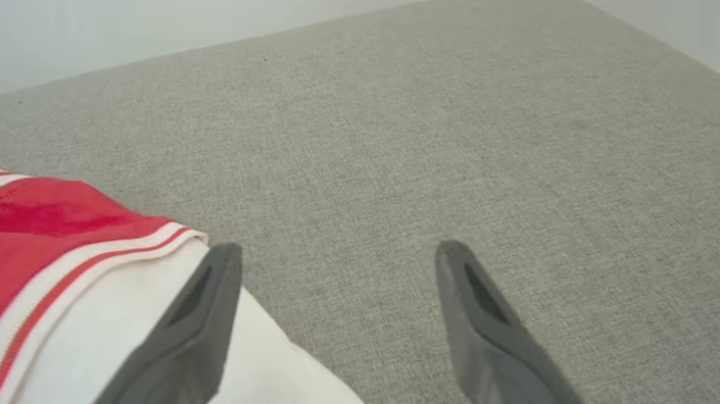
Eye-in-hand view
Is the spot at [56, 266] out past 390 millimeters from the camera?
no
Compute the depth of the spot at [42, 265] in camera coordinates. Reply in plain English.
Looks like 157 millimeters.
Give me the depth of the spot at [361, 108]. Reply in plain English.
The depth is 273 millimeters.
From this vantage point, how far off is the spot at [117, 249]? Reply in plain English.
Somewhere near 169 millimeters.
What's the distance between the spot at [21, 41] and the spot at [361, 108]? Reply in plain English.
Roughly 416 millimeters.
